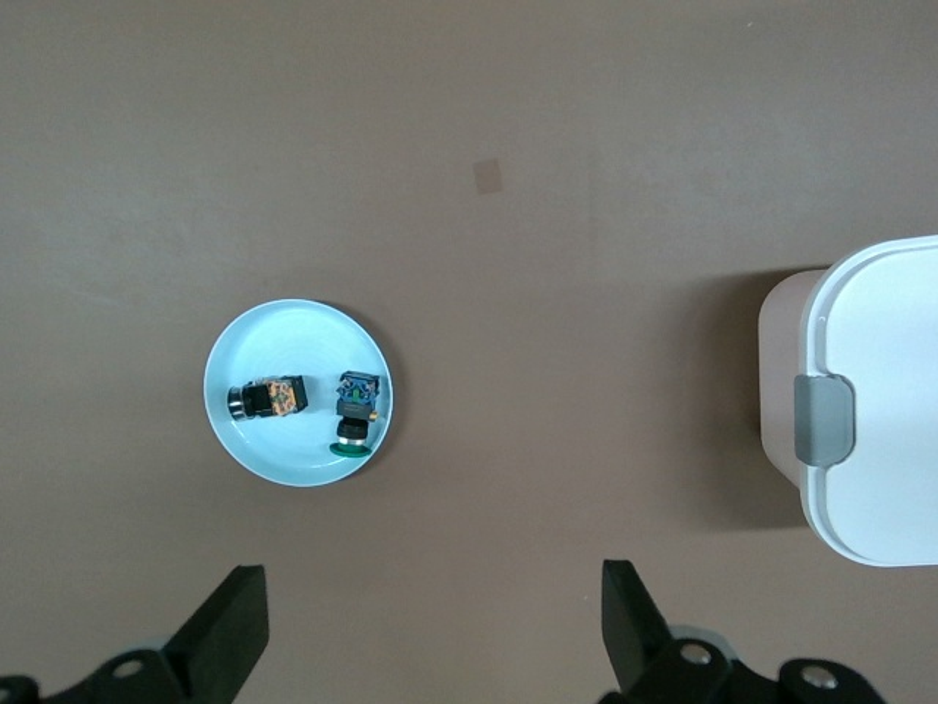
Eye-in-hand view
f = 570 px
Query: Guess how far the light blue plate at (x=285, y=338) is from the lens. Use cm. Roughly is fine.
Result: Looks like 56 cm.
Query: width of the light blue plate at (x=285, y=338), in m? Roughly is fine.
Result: Approximately 0.19 m.
